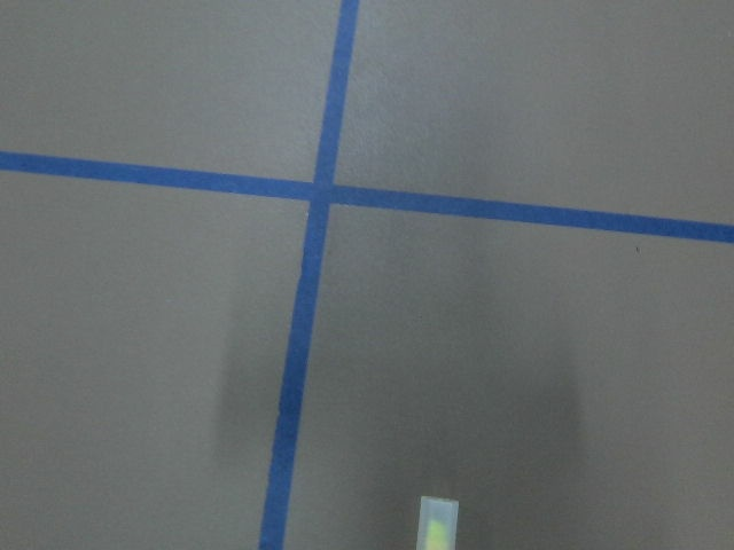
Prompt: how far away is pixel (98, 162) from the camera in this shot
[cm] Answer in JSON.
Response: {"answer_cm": 25.4}

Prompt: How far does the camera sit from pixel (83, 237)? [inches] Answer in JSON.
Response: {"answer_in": 9.6}

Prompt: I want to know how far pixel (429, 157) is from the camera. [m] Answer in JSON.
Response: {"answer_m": 0.262}

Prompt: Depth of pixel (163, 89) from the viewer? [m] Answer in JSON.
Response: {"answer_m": 0.267}

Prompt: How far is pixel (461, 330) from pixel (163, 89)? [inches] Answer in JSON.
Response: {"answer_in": 7.5}

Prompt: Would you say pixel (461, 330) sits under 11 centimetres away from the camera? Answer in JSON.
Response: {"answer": false}

